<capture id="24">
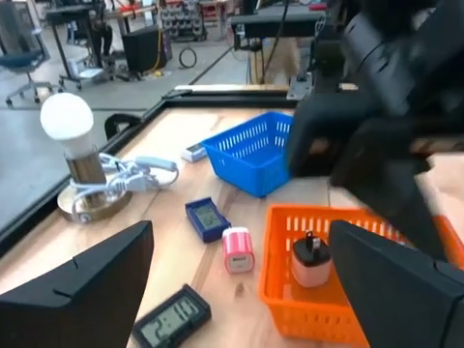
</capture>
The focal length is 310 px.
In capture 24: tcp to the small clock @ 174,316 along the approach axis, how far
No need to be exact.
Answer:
11 cm
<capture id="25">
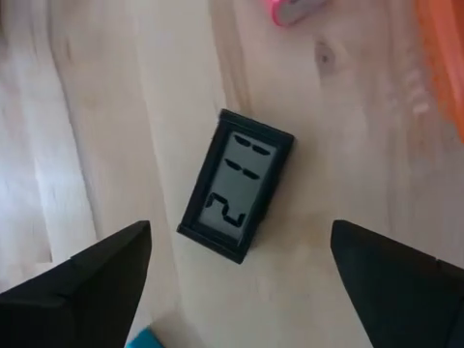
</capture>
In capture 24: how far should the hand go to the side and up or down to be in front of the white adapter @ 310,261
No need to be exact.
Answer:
Right: 7 cm / down: 10 cm
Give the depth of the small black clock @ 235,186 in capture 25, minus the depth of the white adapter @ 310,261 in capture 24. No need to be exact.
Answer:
-13 cm
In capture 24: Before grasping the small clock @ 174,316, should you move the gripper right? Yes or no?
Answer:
No
